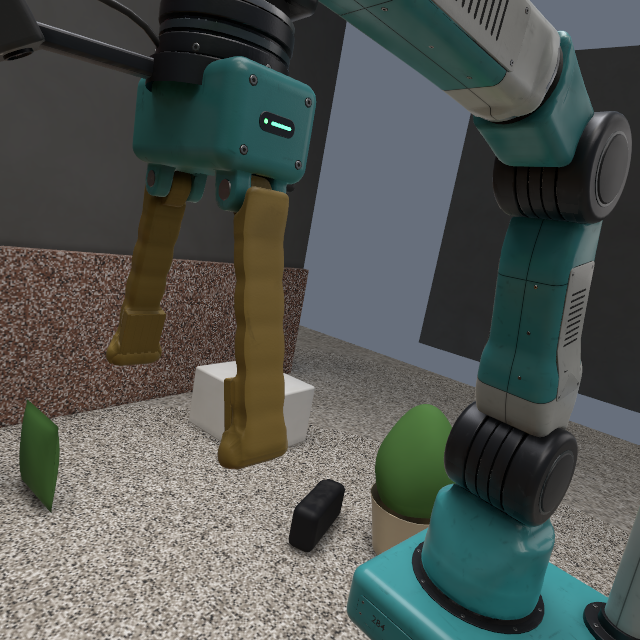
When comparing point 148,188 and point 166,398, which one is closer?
point 148,188

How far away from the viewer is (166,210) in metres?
0.275

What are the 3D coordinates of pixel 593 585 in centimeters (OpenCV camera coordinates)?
(114.9, 111.5, 198.4)

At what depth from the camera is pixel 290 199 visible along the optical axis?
359.3 cm

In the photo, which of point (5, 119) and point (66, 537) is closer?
point (66, 537)

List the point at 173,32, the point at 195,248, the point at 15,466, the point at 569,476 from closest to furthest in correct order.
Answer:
1. the point at 173,32
2. the point at 569,476
3. the point at 15,466
4. the point at 195,248

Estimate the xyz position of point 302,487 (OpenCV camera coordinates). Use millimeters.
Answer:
(-86, 822, 2318)

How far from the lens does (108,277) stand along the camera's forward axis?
2582 mm

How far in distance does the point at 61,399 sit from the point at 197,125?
9.043 ft

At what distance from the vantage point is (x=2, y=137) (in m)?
2.101

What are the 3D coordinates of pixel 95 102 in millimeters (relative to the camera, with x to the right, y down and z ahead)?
(-1122, -1087, 2359)

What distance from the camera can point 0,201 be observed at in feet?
7.077

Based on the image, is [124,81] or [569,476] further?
[124,81]

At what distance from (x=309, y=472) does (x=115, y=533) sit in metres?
0.999

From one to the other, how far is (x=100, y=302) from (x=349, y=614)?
7.819 feet

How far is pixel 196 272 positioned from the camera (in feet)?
9.920

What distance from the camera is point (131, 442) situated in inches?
96.17

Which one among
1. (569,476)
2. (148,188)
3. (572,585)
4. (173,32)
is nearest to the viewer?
(173,32)

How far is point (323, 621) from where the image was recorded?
1548 millimetres

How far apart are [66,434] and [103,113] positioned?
164.4cm

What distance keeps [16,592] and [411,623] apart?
1.461 meters

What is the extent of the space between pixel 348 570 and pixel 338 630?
0.946 ft

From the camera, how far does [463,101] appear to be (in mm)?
379
